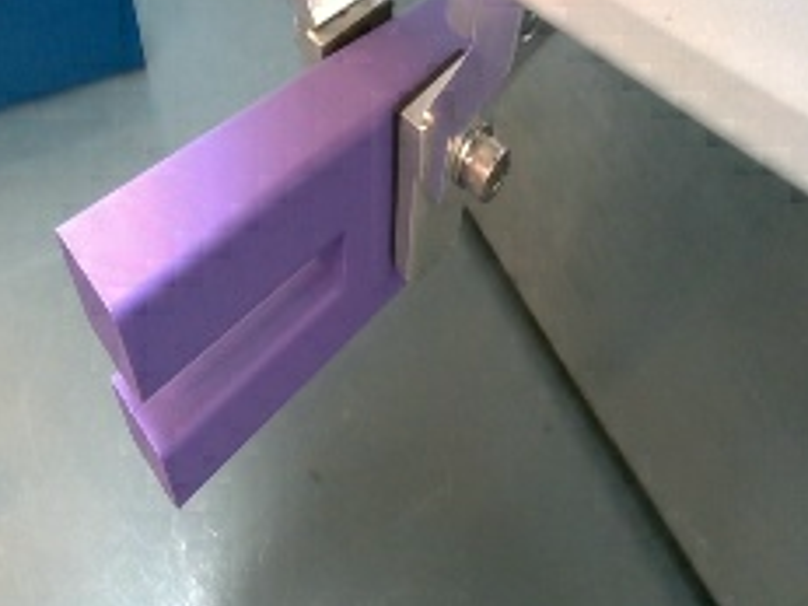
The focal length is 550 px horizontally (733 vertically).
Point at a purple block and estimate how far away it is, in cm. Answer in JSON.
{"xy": [218, 278], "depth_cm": 10.4}
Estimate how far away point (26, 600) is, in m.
0.173
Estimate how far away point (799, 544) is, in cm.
16.9
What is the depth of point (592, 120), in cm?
22.5
